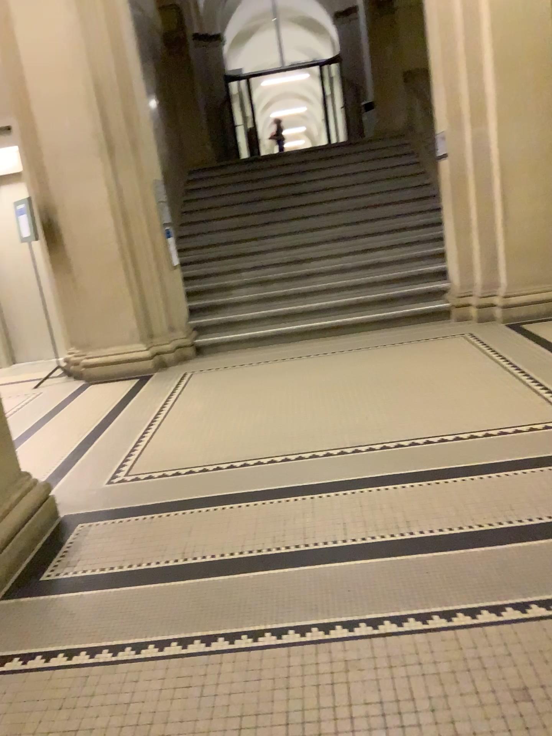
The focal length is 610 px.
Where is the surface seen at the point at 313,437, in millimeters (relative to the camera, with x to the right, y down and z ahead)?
(235, 468, 3715)

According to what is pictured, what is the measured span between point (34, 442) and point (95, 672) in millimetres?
2685

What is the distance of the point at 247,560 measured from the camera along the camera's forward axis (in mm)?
2488

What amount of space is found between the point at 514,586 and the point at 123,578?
1.49 metres

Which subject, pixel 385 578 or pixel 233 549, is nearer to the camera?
pixel 385 578

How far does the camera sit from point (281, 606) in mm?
2162

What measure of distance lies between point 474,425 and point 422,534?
121 centimetres

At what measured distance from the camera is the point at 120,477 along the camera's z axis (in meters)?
3.54

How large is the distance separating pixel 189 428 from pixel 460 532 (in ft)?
7.12

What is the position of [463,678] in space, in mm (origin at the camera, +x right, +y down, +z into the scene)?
(533, 902, 1733)

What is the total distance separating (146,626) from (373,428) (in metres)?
1.95

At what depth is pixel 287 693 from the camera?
70.1 inches

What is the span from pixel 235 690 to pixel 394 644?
1.64 feet

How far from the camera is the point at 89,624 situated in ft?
7.29

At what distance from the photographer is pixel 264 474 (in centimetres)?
331

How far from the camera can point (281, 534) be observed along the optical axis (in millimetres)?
2660

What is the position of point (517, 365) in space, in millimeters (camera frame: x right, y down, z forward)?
(1756, 38, 4426)

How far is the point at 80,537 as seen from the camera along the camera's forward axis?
2.91 metres

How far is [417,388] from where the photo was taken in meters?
4.28
